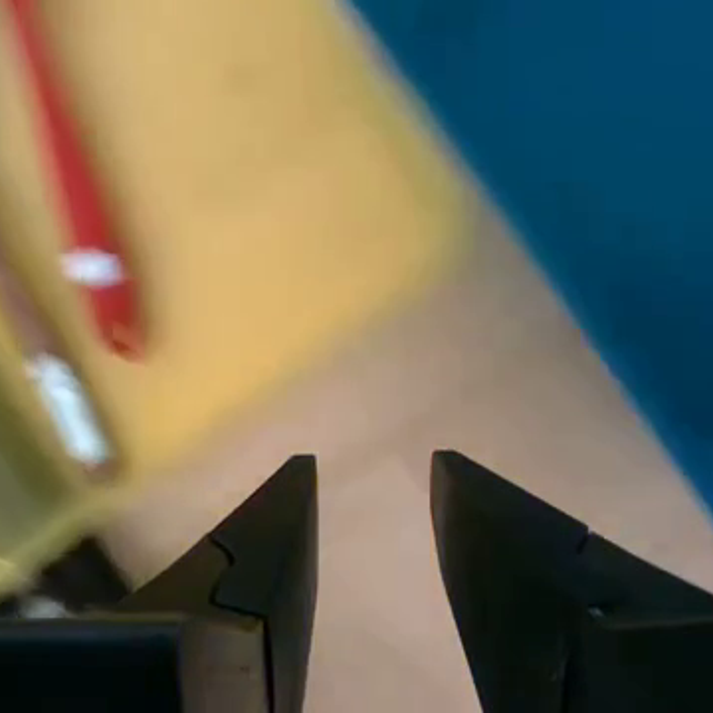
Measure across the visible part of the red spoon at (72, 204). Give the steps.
Physical size ~ 11.0 cm
Opposite edges: (25, 67), (126, 357)
Apparent size = sqrt((126 - 25)**2 + (357 - 67)**2) = 307 px
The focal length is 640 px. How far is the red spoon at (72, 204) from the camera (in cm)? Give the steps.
Depth = focal length * physical size / apparent size = 640 * 11.0 / 307 = 22.9 cm
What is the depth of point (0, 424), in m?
0.248
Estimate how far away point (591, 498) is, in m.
0.203
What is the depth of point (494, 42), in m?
0.190
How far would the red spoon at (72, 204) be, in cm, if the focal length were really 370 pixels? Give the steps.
Depth = focal length * physical size / apparent size = 370 * 11.0 / 307 = 13.3 cm
